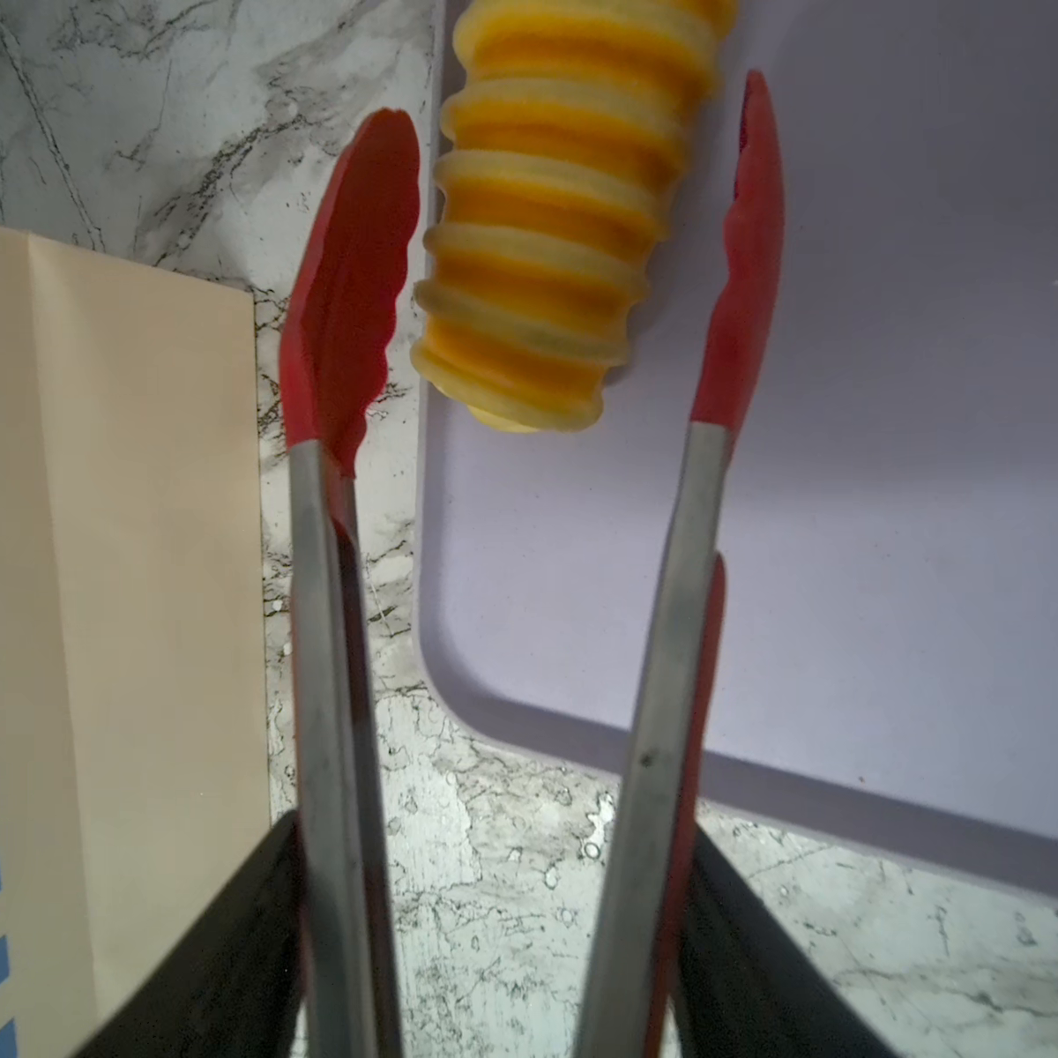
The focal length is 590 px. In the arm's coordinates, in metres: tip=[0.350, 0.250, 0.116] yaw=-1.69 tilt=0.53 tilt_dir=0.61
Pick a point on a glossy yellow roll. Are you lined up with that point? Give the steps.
Glossy yellow roll: pixel (563, 122)
Spot straight below the gripper: (496, 851)
Offset right in the picture ~ -0.006 m, ignoring height (the point only appears right of the landing spot because of the viewpoint)
Offset up in the picture ~ 0.132 m
Picture right, in the arm's axes = (cos(yaw), sin(yaw)) = (cos(-1.69), sin(-1.69)) = (-0.119, -0.993)
Picture up, in the arm's axes = (-sin(yaw), cos(yaw)) = (0.993, -0.119)
Move = offset right * picture right + offset up * picture up = -0.006 * (-0.119, -0.993) + 0.132 * (0.993, -0.119) = (0.132, -0.010) m
New position = tip + move = (0.350, 0.250) + (0.132, -0.010) = (0.482, 0.240) m
Length of the move = sqrt(0.132**2 + (-0.010)**2) = 0.132 m
Lined up (within 0.02 m)? 0.132 >= 0.02, so no
